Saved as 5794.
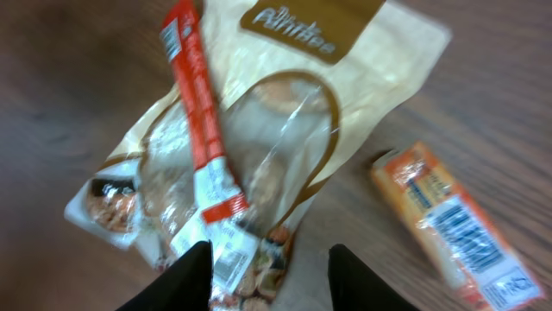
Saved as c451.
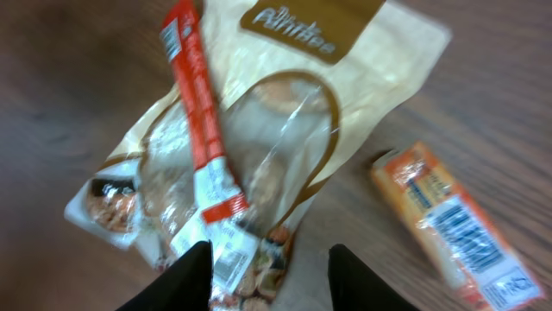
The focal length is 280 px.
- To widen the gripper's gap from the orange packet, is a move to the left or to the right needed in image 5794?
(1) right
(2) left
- (2) left
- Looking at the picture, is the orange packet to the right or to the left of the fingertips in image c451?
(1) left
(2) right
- (2) right
